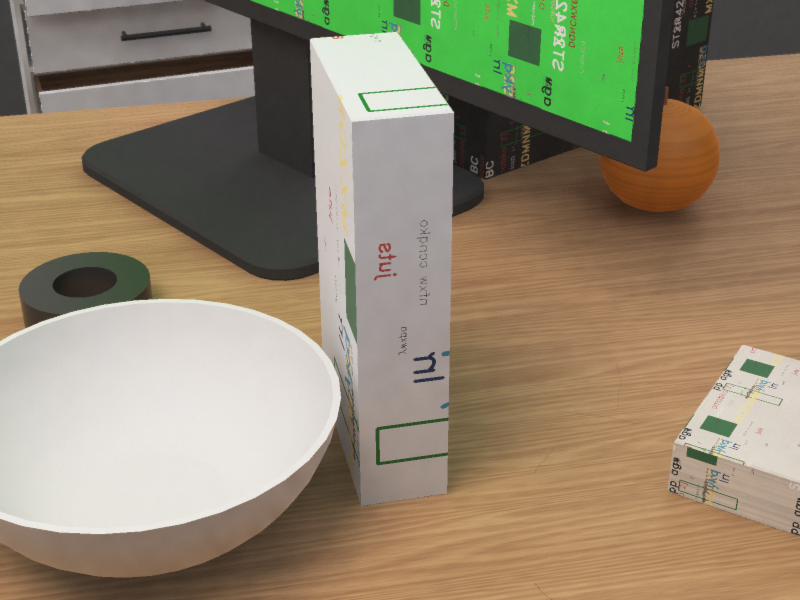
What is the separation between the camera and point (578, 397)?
1.945 feet

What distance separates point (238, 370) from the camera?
22.07 inches

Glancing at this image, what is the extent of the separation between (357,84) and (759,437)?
216 mm

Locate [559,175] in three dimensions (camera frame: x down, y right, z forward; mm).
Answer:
(-78, 100, 805)

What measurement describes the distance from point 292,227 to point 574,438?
0.232 meters

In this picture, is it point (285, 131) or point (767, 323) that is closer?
point (767, 323)

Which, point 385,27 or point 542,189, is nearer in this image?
point 385,27

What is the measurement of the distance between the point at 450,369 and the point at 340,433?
0.077 meters

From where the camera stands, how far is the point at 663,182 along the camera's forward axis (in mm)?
724

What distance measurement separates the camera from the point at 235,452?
54.7 centimetres

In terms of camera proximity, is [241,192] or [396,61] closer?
[396,61]

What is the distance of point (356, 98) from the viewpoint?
0.457 metres

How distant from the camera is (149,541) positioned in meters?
0.436

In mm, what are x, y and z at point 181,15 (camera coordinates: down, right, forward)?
(-539, -414, 2434)

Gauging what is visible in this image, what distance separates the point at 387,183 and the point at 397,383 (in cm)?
8.6

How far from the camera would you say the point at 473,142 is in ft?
2.614

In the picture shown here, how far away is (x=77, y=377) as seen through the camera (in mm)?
557
